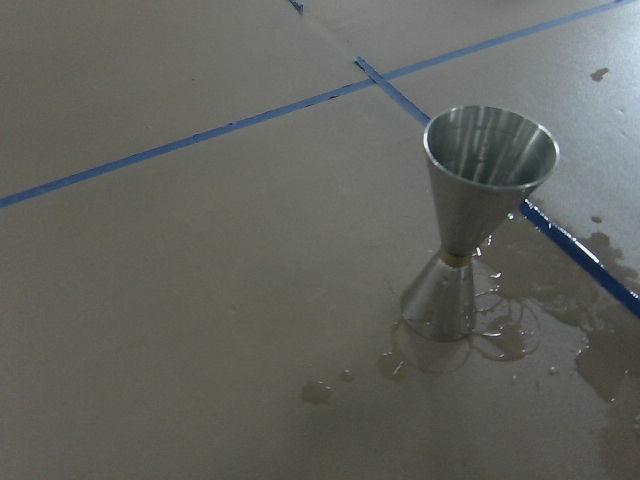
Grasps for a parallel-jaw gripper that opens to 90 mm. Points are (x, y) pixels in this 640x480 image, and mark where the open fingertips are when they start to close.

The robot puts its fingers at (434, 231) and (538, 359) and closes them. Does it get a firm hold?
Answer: No

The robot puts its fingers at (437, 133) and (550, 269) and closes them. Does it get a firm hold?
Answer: Yes

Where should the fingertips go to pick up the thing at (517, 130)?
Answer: [[393, 175], [563, 218]]

